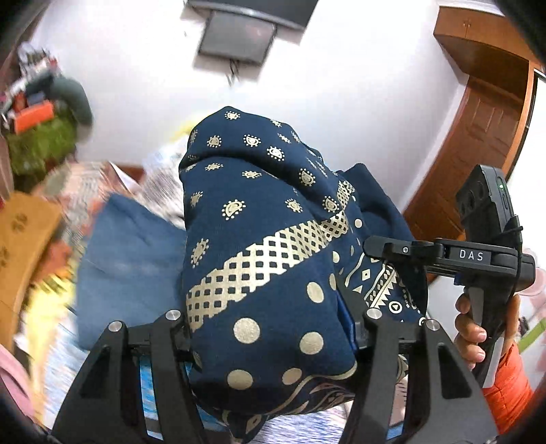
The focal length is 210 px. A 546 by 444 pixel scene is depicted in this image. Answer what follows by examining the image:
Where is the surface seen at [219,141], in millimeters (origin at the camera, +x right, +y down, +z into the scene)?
(-35, -52, 128)

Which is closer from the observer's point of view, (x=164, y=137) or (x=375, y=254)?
(x=375, y=254)

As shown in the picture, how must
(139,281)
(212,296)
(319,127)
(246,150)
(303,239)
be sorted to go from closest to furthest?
(212,296), (303,239), (246,150), (139,281), (319,127)

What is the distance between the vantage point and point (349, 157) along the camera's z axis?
1.620 metres

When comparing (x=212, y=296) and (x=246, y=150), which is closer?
(x=212, y=296)

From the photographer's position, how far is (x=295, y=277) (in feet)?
0.273

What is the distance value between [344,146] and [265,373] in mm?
1705

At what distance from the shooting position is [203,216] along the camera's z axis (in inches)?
3.89

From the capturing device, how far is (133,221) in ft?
1.049

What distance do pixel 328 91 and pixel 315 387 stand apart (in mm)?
1532

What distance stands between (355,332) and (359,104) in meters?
1.654

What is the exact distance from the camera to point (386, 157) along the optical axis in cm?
169.0

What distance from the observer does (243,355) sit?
0.215 feet

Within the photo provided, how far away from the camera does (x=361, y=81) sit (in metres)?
1.173

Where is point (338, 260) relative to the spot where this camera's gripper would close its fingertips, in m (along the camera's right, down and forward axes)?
(0.045, -0.008, 0.007)

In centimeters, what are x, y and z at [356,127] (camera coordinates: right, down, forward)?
(65.1, -72.7, 143.6)

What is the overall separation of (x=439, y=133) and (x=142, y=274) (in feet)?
8.435

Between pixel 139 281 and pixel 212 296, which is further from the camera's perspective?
pixel 139 281

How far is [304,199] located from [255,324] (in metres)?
0.083

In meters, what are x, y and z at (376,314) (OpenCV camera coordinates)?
(0.045, 0.041, 0.077)

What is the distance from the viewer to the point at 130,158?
119.4cm

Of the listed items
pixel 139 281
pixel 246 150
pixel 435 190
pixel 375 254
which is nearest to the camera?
pixel 246 150

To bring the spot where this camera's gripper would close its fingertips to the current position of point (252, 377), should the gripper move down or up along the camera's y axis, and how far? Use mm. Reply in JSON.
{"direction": "down", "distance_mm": 24}

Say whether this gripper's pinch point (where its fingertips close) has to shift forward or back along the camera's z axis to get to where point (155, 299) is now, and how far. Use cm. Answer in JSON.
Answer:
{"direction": "forward", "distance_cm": 11.5}

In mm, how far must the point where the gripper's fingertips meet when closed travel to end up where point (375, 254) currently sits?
91

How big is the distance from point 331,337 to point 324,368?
14mm

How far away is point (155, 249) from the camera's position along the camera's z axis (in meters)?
0.317
